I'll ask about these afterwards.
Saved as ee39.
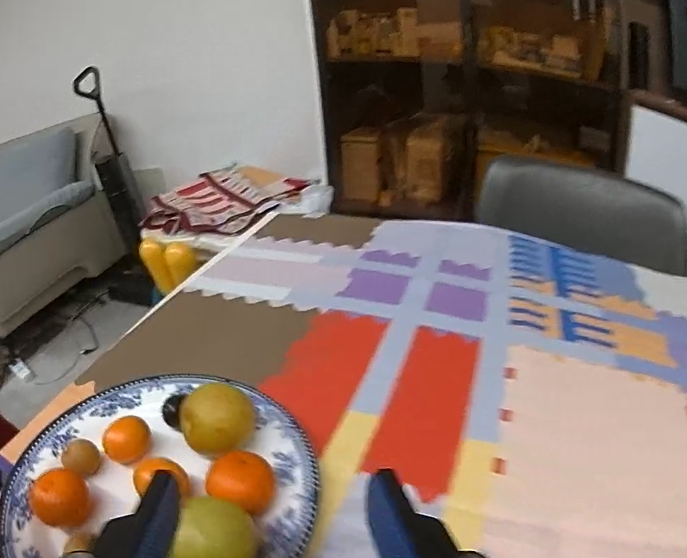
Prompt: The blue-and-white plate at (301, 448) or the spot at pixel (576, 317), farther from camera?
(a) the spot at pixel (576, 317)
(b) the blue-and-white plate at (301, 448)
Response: a

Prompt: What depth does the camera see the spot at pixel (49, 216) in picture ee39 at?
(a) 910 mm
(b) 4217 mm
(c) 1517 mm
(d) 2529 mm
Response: c

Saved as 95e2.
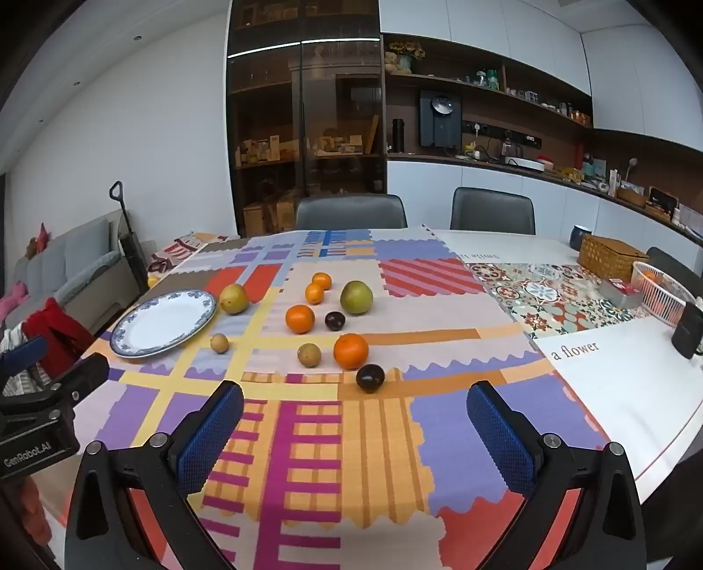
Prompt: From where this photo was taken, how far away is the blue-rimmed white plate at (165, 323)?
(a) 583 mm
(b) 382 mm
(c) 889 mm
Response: b

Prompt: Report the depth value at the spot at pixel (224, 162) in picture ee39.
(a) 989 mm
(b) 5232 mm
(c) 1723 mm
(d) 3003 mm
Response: c

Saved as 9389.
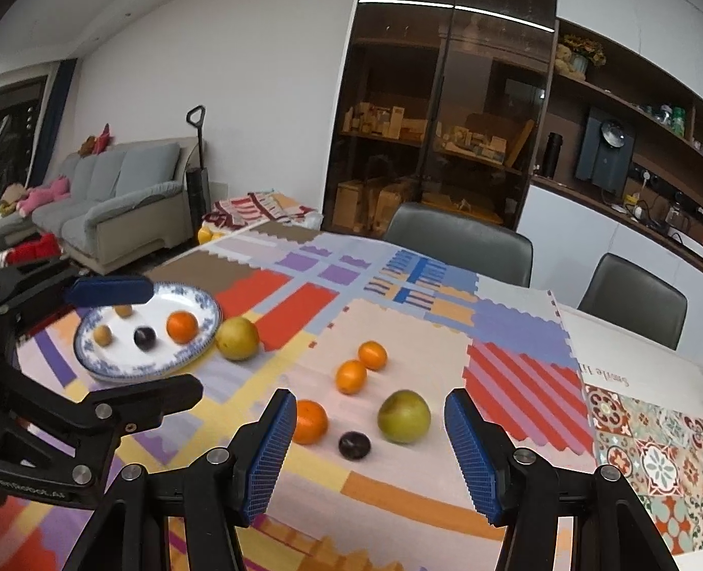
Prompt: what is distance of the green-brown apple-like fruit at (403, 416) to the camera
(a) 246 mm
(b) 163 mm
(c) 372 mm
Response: a

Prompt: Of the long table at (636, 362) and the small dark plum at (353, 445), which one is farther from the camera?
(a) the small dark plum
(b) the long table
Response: b

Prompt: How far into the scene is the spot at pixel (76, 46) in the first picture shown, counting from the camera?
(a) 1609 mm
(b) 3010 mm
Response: a

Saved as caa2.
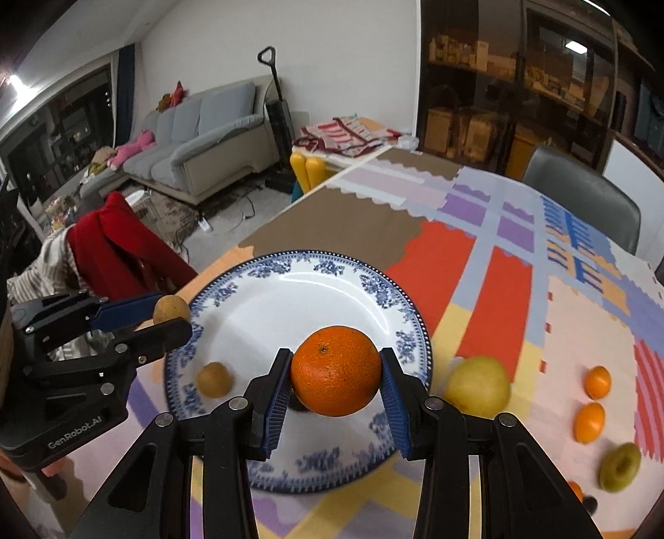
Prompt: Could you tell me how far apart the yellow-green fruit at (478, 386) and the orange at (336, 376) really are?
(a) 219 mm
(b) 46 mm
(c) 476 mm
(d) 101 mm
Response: d

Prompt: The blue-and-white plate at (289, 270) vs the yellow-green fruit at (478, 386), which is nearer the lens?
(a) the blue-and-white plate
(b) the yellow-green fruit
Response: b

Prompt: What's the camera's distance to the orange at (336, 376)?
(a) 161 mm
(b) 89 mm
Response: b

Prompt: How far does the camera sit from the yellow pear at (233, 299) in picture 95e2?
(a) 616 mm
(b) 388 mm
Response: b

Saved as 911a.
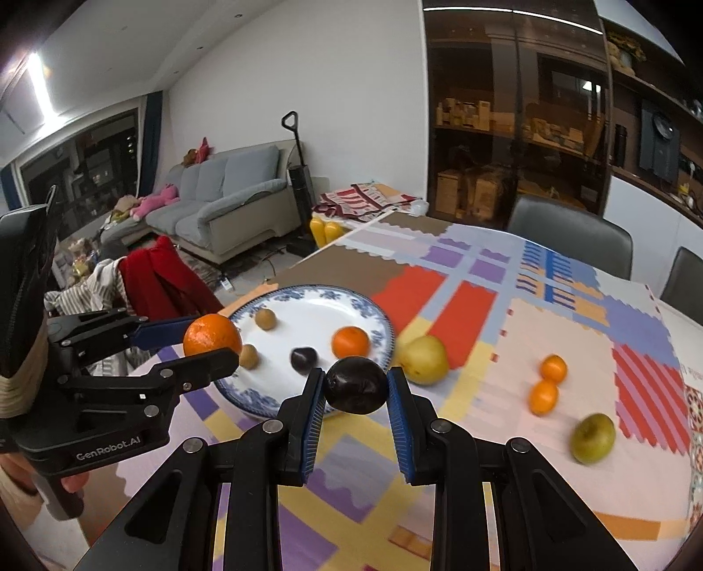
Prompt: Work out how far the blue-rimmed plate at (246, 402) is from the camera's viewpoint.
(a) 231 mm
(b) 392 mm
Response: a

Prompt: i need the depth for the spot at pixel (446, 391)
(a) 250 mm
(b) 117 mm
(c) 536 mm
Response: a

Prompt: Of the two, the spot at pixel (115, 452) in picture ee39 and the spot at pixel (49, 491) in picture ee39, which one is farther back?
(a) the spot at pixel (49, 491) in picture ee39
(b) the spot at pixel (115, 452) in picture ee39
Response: b

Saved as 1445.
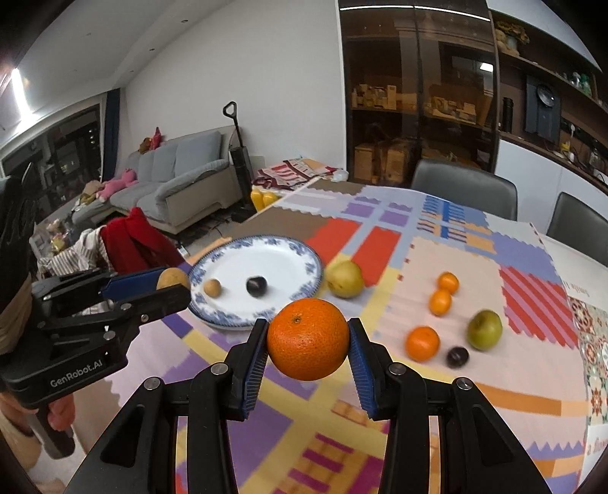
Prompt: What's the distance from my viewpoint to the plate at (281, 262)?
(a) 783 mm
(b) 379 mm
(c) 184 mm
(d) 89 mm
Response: b

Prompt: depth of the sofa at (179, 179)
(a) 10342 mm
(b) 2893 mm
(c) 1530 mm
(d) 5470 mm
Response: c

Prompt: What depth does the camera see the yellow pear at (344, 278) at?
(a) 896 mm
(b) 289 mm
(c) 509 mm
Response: b

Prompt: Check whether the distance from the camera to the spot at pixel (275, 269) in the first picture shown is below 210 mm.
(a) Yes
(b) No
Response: b

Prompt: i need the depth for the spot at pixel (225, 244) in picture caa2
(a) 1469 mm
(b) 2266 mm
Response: a

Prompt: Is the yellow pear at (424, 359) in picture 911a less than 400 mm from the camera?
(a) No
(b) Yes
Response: b

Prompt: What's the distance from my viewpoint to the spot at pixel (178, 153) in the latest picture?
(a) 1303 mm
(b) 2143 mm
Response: b

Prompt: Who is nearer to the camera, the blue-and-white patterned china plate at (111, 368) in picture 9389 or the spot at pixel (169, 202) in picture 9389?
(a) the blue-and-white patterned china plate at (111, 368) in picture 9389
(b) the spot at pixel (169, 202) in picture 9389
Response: a

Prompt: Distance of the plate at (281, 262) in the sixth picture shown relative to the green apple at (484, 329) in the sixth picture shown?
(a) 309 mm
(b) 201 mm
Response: a

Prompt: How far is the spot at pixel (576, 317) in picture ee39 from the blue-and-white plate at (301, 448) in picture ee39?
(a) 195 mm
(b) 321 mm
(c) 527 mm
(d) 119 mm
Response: b

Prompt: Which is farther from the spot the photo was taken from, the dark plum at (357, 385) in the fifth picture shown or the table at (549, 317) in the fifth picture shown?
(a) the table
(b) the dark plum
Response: a

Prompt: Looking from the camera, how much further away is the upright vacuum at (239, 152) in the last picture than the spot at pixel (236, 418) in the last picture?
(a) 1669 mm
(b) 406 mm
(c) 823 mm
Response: a

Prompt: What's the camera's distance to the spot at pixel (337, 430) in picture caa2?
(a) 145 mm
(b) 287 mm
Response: a

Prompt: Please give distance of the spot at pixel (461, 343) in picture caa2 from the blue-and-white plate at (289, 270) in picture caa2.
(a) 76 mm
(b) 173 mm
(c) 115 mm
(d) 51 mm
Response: b

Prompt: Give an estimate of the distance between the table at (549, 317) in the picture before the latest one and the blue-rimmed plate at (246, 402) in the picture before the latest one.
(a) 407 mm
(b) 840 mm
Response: a

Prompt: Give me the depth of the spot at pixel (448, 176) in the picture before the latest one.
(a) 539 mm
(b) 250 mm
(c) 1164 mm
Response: c

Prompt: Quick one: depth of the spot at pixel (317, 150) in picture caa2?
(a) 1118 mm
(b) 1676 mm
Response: a

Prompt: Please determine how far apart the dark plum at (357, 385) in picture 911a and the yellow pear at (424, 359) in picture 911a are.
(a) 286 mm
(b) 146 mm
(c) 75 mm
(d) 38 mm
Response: b

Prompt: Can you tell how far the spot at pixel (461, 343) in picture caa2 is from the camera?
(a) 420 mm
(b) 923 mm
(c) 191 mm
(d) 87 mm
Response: c

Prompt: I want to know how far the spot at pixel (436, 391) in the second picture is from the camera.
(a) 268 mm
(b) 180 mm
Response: a

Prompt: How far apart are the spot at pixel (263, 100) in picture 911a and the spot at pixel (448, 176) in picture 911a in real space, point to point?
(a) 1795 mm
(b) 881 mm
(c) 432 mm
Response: a

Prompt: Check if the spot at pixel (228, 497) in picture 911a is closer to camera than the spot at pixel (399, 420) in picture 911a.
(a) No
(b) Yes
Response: a

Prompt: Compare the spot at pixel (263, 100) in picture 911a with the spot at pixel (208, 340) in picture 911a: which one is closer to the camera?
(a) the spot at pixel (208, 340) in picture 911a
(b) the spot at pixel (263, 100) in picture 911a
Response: a

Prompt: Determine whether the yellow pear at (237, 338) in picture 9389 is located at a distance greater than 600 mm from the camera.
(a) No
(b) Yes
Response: a

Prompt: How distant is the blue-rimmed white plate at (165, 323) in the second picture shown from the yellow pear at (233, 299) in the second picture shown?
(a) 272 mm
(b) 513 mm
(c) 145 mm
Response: c

